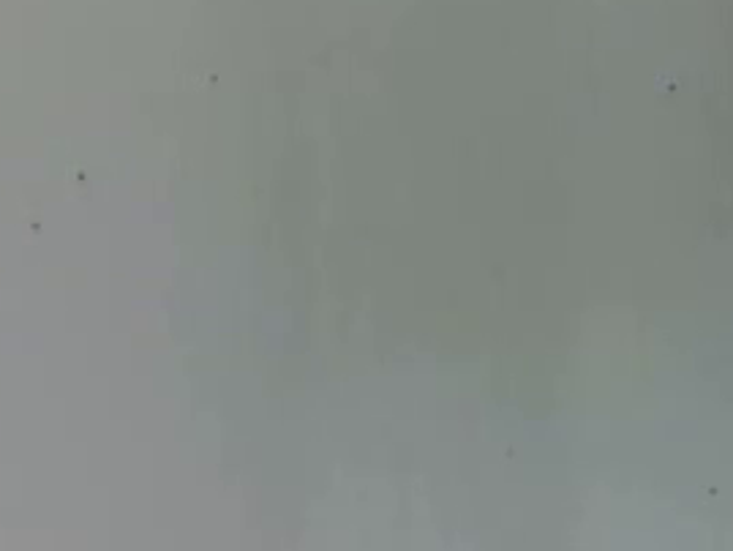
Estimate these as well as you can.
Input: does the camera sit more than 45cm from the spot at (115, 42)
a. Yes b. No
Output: b. No
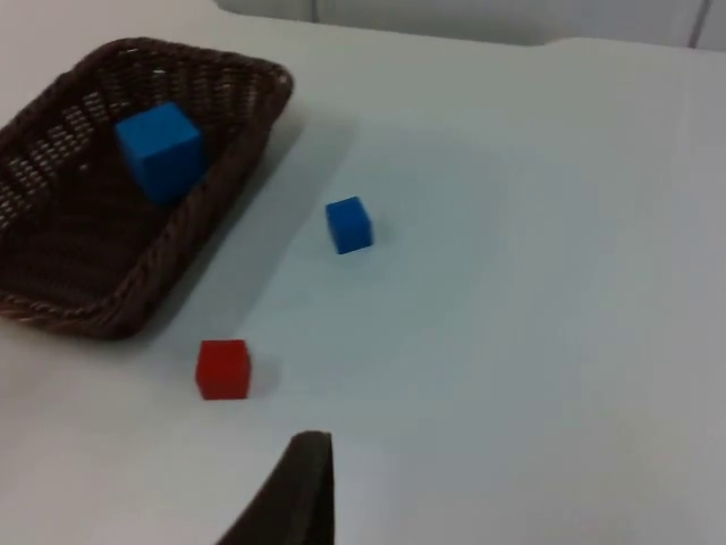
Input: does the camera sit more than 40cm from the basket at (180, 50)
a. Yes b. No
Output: a. Yes
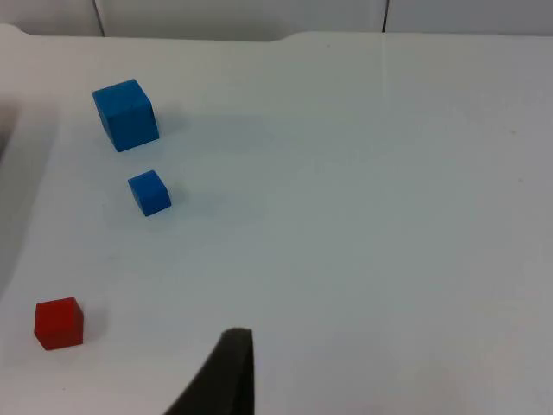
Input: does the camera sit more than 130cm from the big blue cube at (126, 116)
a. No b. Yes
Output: a. No
